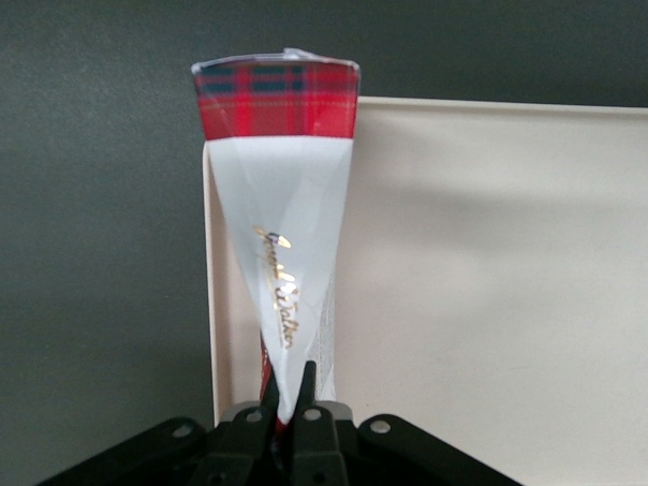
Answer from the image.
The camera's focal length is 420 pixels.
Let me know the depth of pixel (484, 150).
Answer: 236 millimetres
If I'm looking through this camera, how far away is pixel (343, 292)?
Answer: 249 millimetres
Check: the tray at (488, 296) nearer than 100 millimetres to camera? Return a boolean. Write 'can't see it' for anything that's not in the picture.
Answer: false
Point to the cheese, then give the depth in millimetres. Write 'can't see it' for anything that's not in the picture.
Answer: can't see it
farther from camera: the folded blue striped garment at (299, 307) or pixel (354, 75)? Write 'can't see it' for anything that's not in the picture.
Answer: can't see it
